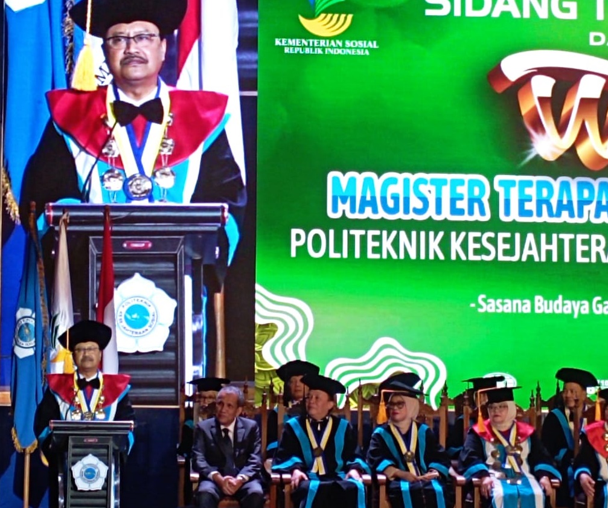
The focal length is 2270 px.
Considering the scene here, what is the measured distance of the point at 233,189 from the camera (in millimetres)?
13750

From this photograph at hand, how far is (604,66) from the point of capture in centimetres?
1417

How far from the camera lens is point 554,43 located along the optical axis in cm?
1416

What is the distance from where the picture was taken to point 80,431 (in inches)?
453

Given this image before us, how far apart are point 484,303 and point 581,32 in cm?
185

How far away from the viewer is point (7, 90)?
1372cm

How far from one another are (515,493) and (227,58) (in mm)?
3260

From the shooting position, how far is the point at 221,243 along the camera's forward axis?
13661 millimetres

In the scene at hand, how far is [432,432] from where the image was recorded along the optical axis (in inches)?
513

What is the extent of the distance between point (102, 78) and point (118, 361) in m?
1.75

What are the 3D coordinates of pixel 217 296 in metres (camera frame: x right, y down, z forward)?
(-0.52, 0.26, 13.60)

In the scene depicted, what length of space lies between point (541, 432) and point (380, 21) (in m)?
2.73

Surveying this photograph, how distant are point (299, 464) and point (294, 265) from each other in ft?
4.81

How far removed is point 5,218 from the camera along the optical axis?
13.6 metres

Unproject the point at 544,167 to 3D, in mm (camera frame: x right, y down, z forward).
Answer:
(1484, -532, 14006)

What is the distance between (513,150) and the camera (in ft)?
45.9

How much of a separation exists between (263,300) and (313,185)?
0.77 m

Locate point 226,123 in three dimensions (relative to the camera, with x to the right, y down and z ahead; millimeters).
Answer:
(-473, -792, 13801)
